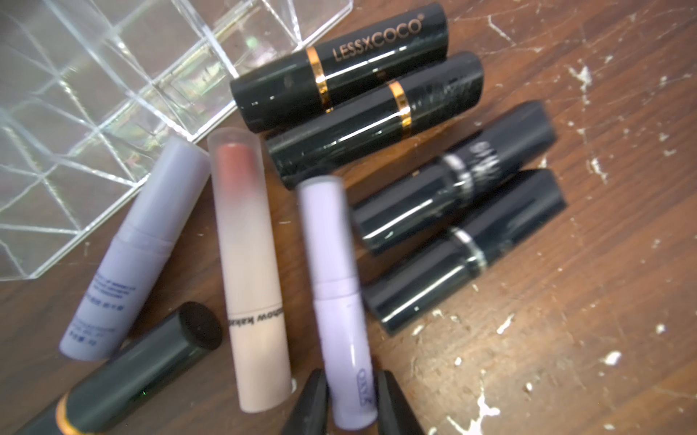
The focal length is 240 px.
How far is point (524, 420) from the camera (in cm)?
9.8
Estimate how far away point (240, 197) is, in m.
0.089
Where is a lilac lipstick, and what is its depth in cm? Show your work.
Position in the image: (334, 256)
Endpoints: (314, 307), (361, 299)
Span in pixels = √((361 − 314)² + (307 − 299)²) = 48 px
Physical span ≈ 1.7 cm
Depth = focal length × physical span ÷ span in pixels = 240 × 1.7 ÷ 48 = 8.5 cm
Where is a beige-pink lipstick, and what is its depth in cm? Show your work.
Position in the image: (249, 263)
Endpoints: (222, 273), (277, 265)
Span in pixels = √((277 − 222)² + (273 − 265)²) = 56 px
Physical span ≈ 1.9 cm
Depth = focal length × physical span ÷ span in pixels = 240 × 1.9 ÷ 56 = 8.1 cm
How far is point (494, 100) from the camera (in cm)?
10.5
